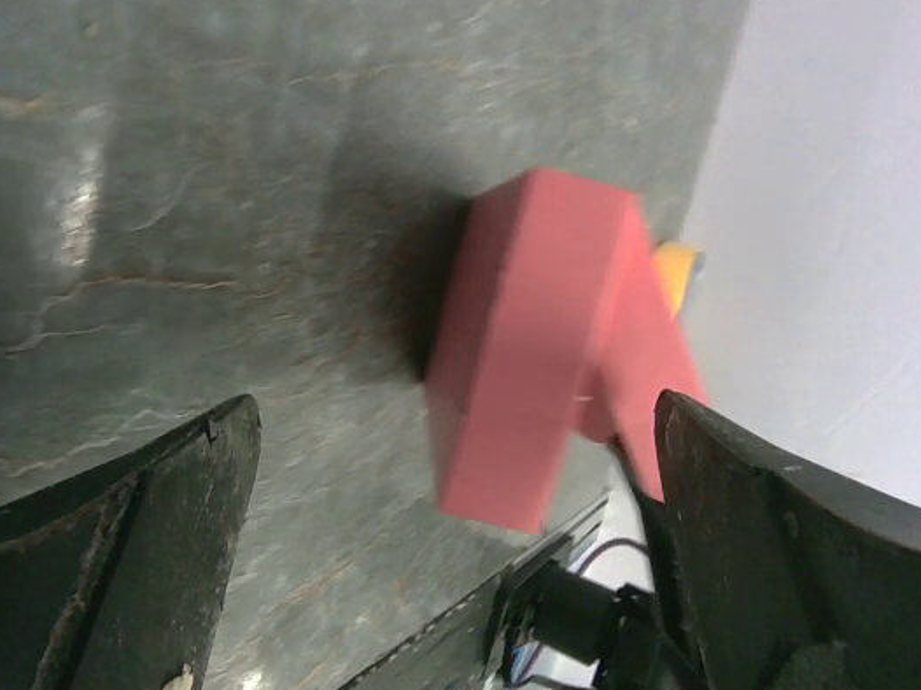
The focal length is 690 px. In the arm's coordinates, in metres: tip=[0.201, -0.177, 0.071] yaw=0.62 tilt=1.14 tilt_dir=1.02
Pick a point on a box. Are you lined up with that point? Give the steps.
Box: pixel (533, 342)
Spot straight below the gripper: (235, 350)
Error right in the picture ≈ 0.017 m
Error up in the picture ≈ 0.013 m
Picture right, in the arm's axes = (cos(yaw), sin(yaw)) = (cos(0.62), sin(0.62)) = (0.814, 0.581)
Picture up, in the arm's axes = (-sin(yaw), cos(yaw)) = (-0.581, 0.814)
Move = error right × picture right + error up × picture up = 0.017 × (0.814, 0.581) + 0.013 × (-0.581, 0.814) = (0.006, 0.020) m
New position = tip + move = (0.201, -0.177) + (0.006, 0.020) = (0.207, -0.157) m
Distance to move = √(0.006² + 0.020²) = 0.021 m
Lined up (within 0.02 m)? 0.021 ≥ 0.02, so no
